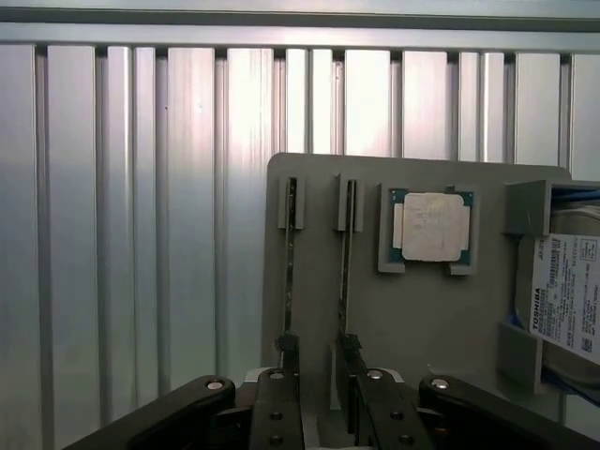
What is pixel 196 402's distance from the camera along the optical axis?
0.091 metres

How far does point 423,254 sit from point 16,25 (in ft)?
1.014

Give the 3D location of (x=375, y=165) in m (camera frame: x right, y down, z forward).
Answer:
(0.051, -0.043, 0.246)

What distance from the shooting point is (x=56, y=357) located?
24.9 centimetres

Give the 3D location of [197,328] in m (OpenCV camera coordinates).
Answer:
(-0.069, 0.067, 0.251)

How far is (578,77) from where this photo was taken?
0.841 feet

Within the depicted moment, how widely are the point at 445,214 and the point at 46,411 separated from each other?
300 millimetres

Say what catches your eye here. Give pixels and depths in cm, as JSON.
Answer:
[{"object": "hard drive", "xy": [562, 299], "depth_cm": 20.0}, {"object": "holder", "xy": [442, 319], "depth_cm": 24.7}, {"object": "square silver processor", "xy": [429, 228], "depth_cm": 23.3}]

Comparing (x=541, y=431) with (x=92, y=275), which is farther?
(x=92, y=275)

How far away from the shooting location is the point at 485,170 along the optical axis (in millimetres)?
249

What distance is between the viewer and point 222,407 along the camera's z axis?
0.096m

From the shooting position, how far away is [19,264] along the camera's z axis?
0.248 meters

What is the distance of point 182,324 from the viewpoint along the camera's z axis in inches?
9.87

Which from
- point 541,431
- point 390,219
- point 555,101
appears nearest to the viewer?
point 541,431

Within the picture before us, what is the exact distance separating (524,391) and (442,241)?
0.407ft

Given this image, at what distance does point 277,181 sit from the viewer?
0.246 metres

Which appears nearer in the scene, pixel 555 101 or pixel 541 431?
pixel 541 431

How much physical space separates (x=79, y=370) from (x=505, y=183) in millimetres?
318
